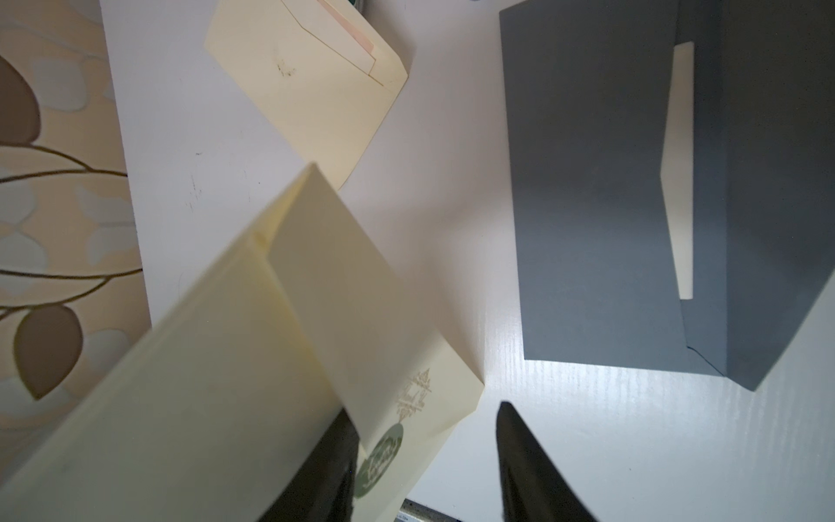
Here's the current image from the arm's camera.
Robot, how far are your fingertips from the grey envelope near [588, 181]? About 0.166 m
